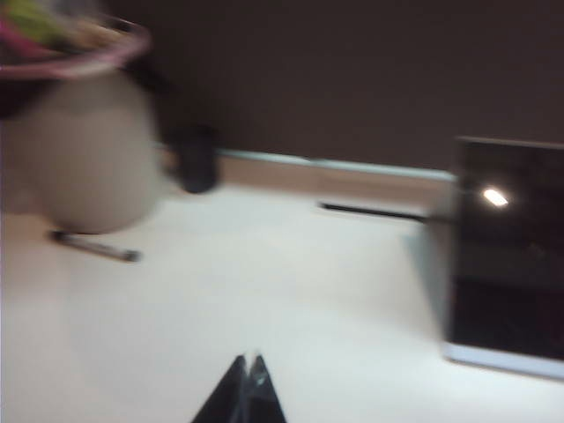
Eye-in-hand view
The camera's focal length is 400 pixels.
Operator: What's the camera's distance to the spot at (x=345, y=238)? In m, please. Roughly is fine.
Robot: About 0.59 metres.
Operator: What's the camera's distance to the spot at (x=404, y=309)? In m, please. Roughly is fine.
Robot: About 0.49 metres.
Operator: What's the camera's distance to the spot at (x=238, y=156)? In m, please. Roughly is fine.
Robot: About 0.79 metres.
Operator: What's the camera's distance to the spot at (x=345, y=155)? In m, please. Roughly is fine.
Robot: About 0.74 metres.
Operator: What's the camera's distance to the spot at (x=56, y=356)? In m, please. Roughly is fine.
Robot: About 0.43 metres.
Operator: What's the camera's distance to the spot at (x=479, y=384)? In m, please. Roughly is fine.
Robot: About 0.41 metres.
